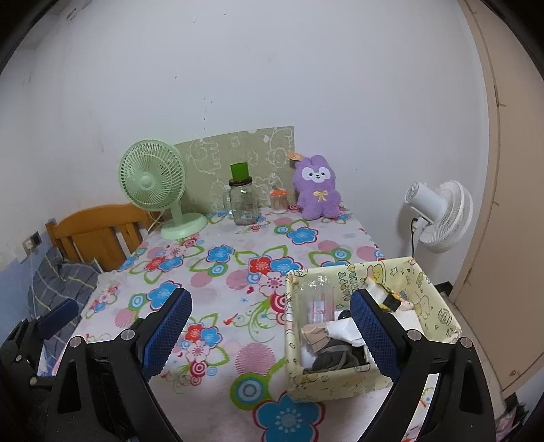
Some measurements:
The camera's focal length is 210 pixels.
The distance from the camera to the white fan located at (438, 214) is 563 millimeters.
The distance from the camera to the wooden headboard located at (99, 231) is 772 millimeters.
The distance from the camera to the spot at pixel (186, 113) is 604 millimeters.
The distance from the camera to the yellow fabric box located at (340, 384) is 144 millimeters.
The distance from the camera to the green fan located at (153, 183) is 490 millimeters.
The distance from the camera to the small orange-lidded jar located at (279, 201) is 675 millimeters.
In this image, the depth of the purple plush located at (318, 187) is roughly 610 millimeters.
